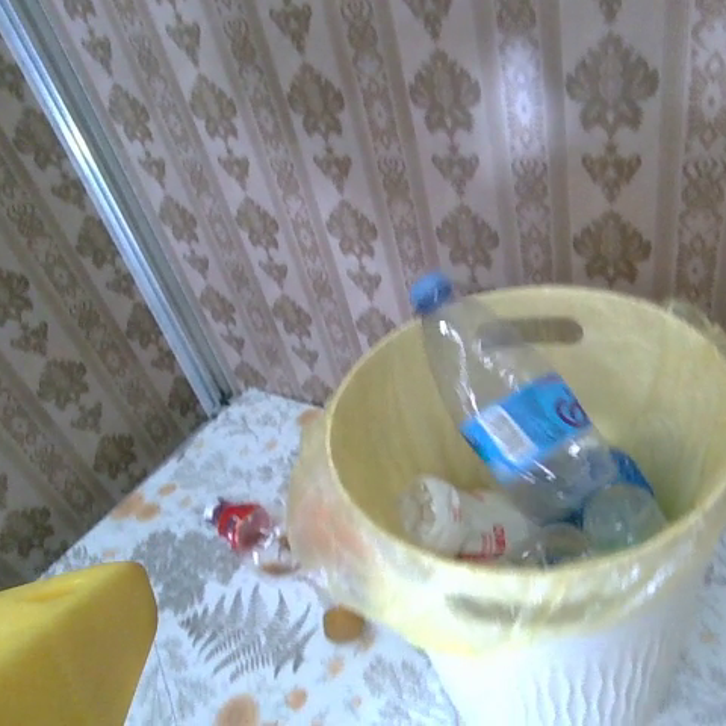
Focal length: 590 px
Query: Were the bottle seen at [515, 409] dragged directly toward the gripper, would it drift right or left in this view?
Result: left
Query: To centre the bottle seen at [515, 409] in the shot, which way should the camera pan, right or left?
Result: right
